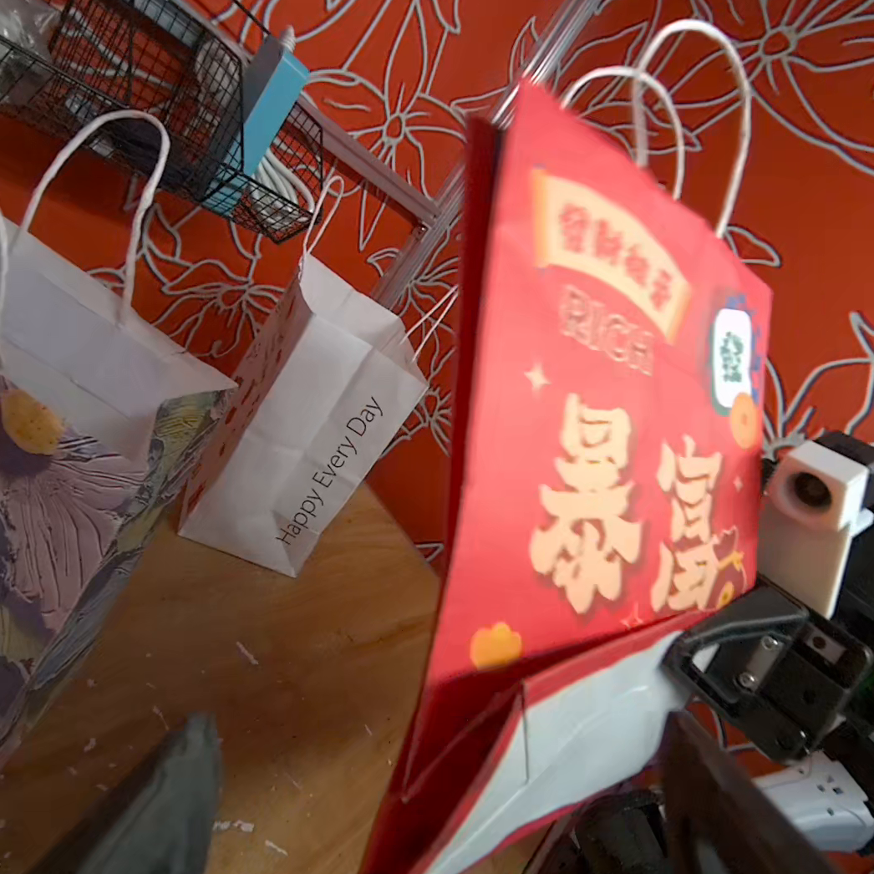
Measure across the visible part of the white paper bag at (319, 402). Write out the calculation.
Physical size ≈ 33.7 cm
Endpoints: (235, 554), (375, 302)
Size in the image = √((375 - 235)² + (554 - 302)²) = 288 px
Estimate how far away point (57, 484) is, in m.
0.230
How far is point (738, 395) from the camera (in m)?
0.219
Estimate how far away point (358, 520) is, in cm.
85.3
